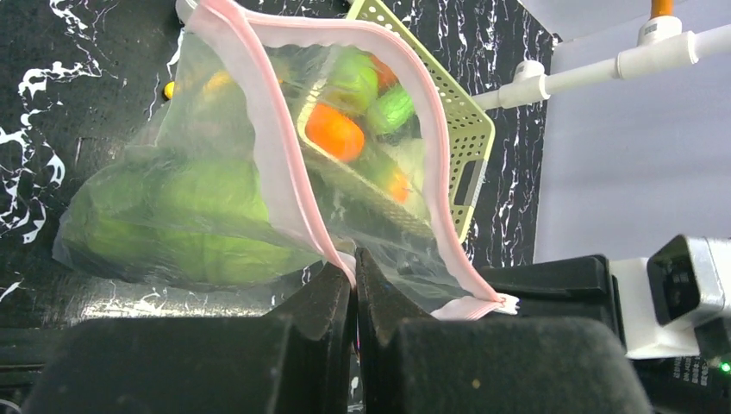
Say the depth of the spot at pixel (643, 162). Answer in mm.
Approx. 734 millimeters.
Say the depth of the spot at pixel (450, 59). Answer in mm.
Approx. 652 millimeters.
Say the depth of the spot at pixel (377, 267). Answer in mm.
Approx. 118 millimeters.
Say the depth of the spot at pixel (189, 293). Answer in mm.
Approx. 387 millimeters.
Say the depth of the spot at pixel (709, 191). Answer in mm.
Approx. 649 millimeters.
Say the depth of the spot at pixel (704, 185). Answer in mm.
Approx. 655 millimeters.
